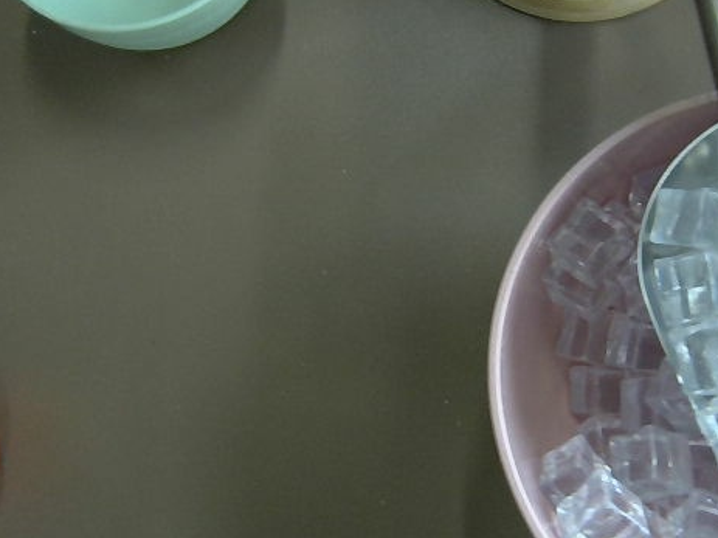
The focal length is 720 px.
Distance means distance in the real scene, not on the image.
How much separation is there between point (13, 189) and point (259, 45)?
5.71 inches

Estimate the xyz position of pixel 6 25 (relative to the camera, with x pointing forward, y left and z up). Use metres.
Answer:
(0.393, 0.187, 0.129)

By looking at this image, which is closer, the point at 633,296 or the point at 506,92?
the point at 633,296

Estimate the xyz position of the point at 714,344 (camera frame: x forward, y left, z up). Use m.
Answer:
(0.233, -0.118, -0.025)

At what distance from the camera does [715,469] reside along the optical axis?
0.25 meters

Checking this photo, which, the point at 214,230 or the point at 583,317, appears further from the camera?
the point at 214,230

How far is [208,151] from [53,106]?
0.09 m

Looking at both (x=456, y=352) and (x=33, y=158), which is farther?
(x=33, y=158)

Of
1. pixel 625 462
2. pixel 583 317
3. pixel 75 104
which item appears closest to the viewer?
pixel 625 462

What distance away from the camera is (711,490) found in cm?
25.1

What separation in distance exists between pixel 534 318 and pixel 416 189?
99 millimetres

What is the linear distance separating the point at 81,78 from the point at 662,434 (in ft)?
1.07

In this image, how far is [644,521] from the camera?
0.820ft

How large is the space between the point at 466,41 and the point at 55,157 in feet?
0.71

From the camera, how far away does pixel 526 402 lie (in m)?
0.28

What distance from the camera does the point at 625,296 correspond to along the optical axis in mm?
273

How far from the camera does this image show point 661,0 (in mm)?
356

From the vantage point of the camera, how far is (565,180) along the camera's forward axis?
241mm

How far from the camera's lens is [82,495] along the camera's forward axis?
0.34m

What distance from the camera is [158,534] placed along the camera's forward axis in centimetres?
33.1

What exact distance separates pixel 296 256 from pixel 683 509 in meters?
0.20

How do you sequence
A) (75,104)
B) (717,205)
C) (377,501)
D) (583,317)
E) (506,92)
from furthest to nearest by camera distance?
(75,104) → (506,92) → (377,501) → (583,317) → (717,205)

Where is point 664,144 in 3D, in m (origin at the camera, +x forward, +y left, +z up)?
(0.253, -0.109, 0.044)
